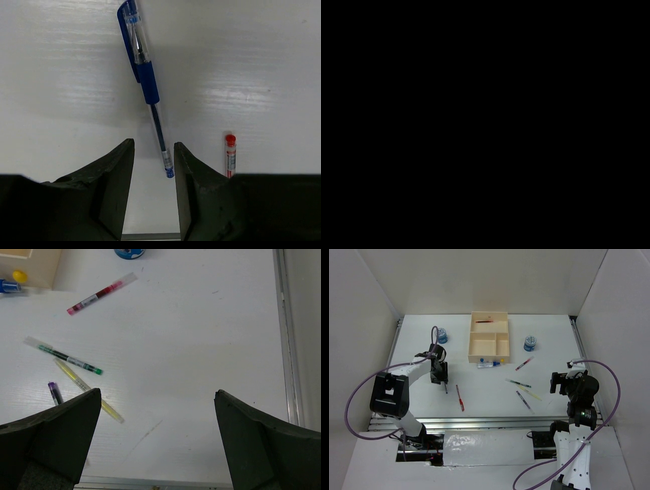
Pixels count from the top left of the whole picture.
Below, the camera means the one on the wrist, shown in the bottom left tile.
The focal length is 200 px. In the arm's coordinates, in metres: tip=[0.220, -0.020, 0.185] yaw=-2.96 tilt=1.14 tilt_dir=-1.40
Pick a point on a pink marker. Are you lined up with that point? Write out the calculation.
Pink marker: pixel (100, 293)
Going straight down, the gripper lands at: (157, 408)
Offset right in the image ≈ -0.109 m
Offset up in the image ≈ 0.204 m
Image right, in the arm's axes = (cos(yaw), sin(yaw)) = (cos(-2.96), sin(-2.96)) = (-0.984, -0.181)
Image up, in the arm's axes = (-sin(yaw), cos(yaw)) = (0.181, -0.984)
Move = offset right × image right + offset up × image up = -0.109 × (-0.984, -0.181) + 0.204 × (0.181, -0.984) = (0.144, -0.181) m
New position = tip + move = (0.220, -0.020) + (0.144, -0.181) = (0.364, -0.201) m
Length of the move = √(0.144² + (-0.181)²) = 0.231 m
Lined up (within 0.02 m)? 0.231 ≥ 0.02, so no
